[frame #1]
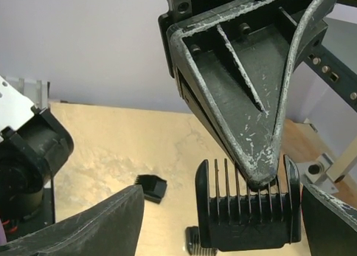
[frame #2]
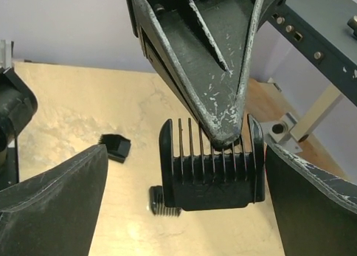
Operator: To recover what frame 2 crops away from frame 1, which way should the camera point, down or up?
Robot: Up
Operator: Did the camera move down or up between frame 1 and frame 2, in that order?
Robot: Down
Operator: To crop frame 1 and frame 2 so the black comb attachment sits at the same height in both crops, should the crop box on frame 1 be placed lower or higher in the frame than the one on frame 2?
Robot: Lower
